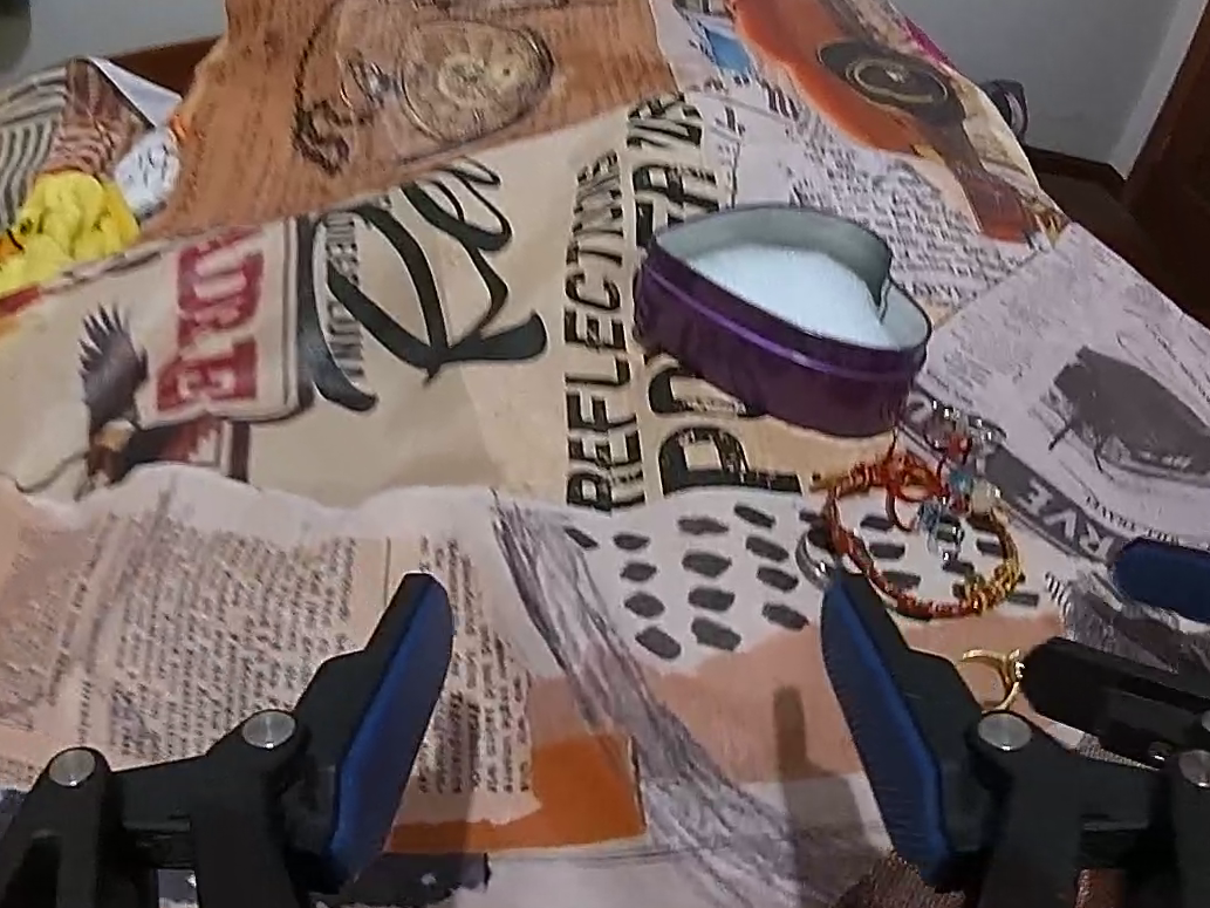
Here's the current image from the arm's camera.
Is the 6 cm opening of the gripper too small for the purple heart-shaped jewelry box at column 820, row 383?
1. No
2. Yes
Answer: 2. Yes
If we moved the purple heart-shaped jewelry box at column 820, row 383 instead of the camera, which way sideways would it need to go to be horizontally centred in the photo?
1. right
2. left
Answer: 2. left
